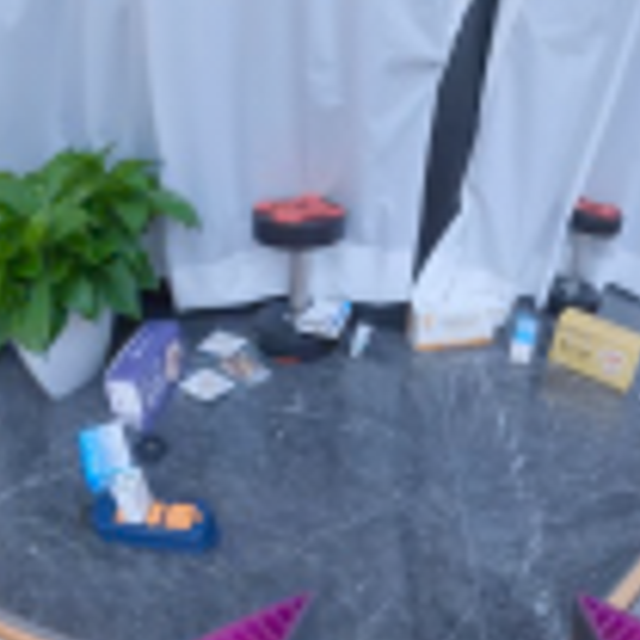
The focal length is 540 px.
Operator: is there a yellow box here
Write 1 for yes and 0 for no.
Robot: 1
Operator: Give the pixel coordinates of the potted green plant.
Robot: (40, 255)
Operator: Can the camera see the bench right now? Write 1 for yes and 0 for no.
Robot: 0
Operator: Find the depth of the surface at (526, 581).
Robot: 0.559 metres.
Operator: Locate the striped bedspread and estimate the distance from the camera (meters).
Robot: Striped bedspread not found.
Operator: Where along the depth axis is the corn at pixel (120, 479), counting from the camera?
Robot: Not found.
